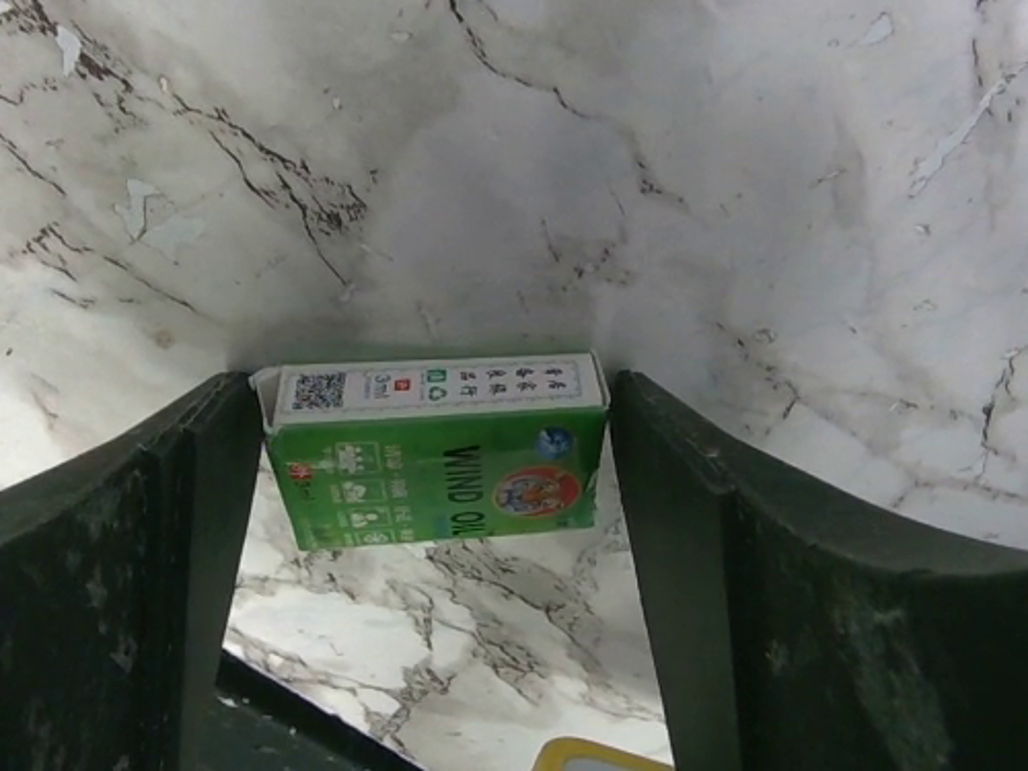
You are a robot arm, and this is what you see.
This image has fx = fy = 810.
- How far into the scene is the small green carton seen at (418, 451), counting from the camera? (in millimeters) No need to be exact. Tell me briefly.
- Somewhere near 132 mm.
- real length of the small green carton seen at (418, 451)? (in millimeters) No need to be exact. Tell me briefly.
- 55 mm.
